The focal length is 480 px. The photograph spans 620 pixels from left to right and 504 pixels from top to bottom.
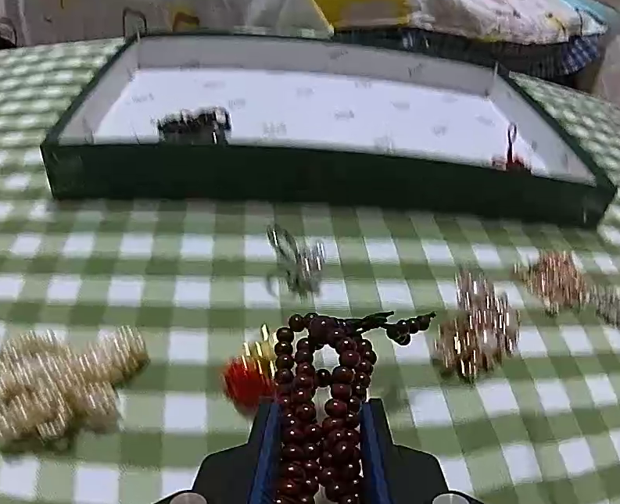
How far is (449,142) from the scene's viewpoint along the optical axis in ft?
1.08

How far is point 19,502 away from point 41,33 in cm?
146.4

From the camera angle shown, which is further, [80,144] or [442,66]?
[442,66]

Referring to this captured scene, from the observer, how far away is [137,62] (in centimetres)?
37.8

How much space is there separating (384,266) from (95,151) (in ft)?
0.49

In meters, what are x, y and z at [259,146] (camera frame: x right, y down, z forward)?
(-0.024, -0.050, 0.224)

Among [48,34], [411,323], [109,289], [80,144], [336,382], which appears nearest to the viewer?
[336,382]

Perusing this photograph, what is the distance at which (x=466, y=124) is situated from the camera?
36.2cm

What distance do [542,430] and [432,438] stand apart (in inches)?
1.83

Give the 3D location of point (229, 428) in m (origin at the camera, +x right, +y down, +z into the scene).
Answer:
(-0.027, 0.058, 0.150)

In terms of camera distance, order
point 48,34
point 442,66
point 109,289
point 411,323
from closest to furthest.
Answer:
point 411,323 < point 109,289 < point 442,66 < point 48,34

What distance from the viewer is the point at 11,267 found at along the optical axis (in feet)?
0.63

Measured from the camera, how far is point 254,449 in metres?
0.09

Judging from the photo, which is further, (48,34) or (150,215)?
(48,34)

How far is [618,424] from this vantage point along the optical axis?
0.534ft

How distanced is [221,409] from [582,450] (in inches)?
5.40

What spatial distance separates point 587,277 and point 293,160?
0.17 m

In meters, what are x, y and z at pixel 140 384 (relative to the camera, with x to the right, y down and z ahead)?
(-0.060, 0.045, 0.158)

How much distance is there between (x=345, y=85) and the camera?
0.39 m

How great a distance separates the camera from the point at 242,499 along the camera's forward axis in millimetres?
75

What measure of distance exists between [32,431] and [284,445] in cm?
9.2

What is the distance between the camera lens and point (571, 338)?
19.9 centimetres

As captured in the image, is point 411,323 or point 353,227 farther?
point 353,227
